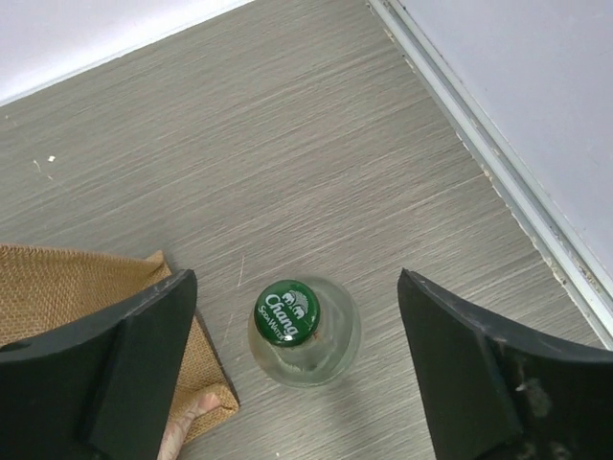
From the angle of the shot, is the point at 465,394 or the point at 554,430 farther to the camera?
the point at 465,394

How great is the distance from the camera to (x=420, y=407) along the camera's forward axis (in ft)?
0.906

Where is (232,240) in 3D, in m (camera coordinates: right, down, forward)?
(-0.063, 0.005, 0.343)

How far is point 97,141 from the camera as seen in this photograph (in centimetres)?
40.6

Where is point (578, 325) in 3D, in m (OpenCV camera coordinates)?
(0.210, 0.069, 0.282)

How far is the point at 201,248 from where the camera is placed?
1.131ft

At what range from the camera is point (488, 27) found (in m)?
0.338

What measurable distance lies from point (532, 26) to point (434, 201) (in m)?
0.155

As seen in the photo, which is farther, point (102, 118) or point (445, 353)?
point (102, 118)

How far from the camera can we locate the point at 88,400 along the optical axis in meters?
0.077

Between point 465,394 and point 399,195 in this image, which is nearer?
point 465,394

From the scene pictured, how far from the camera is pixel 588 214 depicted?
319mm

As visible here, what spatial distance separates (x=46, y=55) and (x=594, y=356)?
56.8cm

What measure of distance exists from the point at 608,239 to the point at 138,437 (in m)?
0.370

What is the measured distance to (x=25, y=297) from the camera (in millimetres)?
184

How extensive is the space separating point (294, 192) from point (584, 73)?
0.788 feet

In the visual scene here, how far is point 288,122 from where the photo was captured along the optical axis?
0.380 metres

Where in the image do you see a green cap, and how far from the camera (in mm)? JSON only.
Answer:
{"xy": [288, 310], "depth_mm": 146}
